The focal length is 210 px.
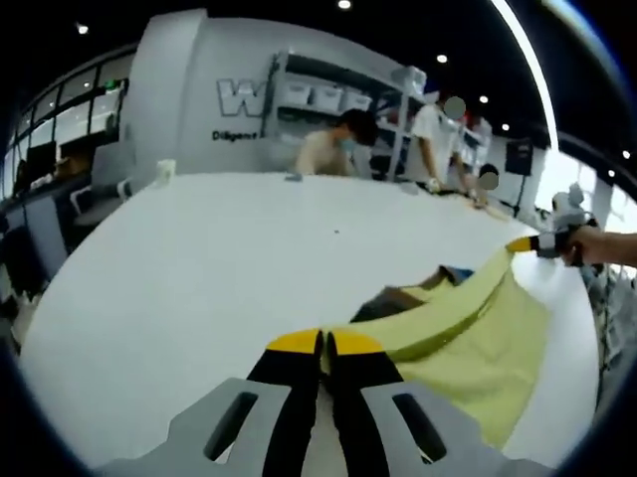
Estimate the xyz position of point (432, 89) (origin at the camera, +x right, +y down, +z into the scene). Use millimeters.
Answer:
(1966, -2692, 2750)

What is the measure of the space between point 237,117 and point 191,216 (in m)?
2.253

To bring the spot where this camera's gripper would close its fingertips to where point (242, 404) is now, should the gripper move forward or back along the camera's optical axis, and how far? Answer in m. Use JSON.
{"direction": "back", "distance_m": 0.076}

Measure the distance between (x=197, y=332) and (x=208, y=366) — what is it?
3.6cm

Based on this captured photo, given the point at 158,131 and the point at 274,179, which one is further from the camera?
the point at 158,131

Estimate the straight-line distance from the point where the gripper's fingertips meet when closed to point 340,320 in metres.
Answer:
0.077

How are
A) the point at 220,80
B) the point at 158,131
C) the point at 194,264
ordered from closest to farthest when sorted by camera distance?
the point at 194,264
the point at 158,131
the point at 220,80

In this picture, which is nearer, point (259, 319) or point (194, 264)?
point (259, 319)

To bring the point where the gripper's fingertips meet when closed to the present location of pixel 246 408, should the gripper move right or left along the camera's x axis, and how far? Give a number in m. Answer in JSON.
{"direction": "left", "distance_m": 0.022}

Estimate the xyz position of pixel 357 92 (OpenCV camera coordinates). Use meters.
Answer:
(0.470, -2.011, 2.395)

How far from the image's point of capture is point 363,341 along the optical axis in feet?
0.308

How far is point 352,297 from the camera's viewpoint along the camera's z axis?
227 millimetres

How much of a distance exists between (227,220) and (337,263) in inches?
8.66

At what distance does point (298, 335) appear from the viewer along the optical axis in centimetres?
10.1

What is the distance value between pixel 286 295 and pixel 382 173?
2.495 meters

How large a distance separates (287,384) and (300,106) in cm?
207.1

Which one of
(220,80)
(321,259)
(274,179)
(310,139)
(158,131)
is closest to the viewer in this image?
(321,259)

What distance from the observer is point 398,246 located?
367mm

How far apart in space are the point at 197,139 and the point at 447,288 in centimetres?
256.0

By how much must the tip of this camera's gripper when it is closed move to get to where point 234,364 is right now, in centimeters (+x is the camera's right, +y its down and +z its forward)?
(-6.5, 4.5, 0.6)

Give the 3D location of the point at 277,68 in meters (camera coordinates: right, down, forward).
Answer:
(-0.555, -2.035, 1.873)

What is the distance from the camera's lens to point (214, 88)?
1.704 meters

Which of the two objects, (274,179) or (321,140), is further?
(321,140)

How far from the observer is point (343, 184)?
816mm

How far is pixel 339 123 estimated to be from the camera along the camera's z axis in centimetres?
109.8

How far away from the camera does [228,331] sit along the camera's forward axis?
157 millimetres

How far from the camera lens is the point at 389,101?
257.6cm
